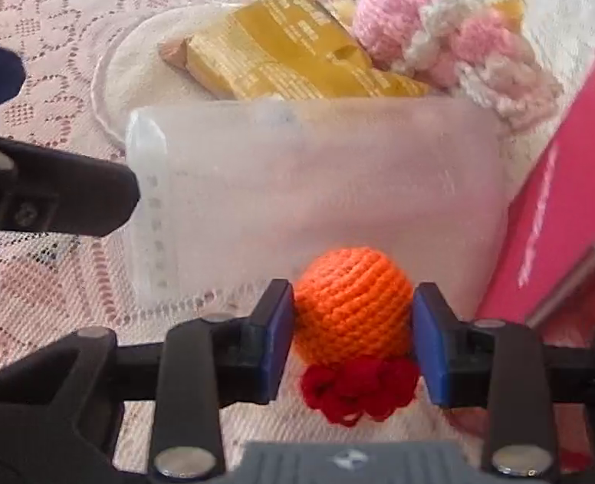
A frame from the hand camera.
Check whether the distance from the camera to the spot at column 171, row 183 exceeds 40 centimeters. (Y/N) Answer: N
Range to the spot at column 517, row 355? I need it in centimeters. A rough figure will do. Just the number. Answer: 9
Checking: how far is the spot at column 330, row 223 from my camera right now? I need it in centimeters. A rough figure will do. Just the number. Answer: 21
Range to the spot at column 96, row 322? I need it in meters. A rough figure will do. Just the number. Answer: 0.21
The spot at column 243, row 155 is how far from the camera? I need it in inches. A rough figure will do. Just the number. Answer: 8
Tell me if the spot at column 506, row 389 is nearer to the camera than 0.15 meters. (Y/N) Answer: Y
